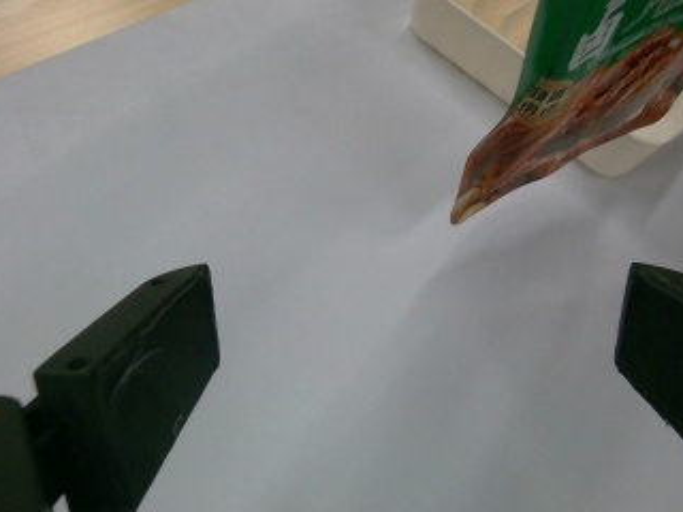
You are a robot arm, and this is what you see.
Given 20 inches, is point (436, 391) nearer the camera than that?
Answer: Yes.
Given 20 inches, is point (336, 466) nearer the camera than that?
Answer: Yes.
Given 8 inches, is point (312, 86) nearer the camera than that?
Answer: No.
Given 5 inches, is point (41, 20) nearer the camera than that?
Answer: No.
